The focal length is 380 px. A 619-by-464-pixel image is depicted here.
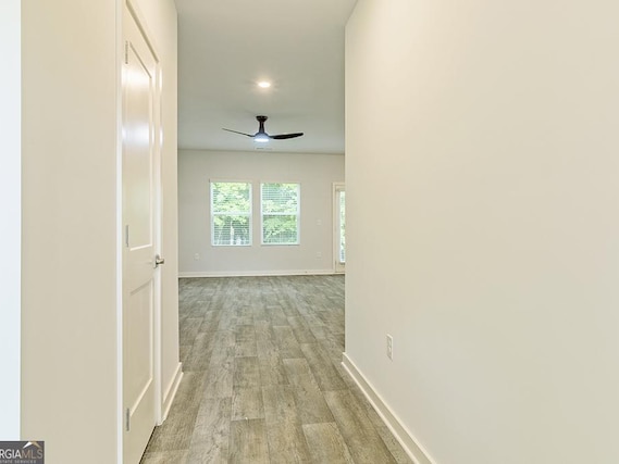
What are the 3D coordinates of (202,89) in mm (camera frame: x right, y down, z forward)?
(-1238, -1659, 4470)

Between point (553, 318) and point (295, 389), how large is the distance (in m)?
1.95

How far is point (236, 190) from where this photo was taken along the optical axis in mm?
8124

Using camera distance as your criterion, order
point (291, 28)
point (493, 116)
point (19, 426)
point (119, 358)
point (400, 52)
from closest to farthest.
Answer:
point (19, 426) < point (493, 116) < point (119, 358) < point (400, 52) < point (291, 28)

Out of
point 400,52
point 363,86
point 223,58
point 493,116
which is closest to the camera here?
point 493,116

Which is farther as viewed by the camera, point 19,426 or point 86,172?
point 86,172

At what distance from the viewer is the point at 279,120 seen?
5.76m

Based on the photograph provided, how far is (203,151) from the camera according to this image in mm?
8012

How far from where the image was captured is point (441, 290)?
1.55m

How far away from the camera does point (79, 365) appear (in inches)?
45.4

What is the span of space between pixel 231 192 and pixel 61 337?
7240mm

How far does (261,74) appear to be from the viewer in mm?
4006

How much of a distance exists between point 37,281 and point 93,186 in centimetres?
43

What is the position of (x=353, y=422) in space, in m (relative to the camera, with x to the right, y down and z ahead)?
(0.25, 1.07, 2.13)

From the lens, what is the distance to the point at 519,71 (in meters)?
1.08

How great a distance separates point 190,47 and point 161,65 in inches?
52.3

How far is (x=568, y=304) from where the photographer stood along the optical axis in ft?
3.01

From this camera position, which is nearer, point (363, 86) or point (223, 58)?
point (363, 86)

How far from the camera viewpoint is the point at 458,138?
1.41m

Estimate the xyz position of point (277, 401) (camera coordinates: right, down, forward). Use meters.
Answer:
(-0.20, 1.07, 2.40)

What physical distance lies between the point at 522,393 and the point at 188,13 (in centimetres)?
314

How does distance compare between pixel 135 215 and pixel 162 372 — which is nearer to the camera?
pixel 135 215

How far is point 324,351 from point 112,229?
2.38 m
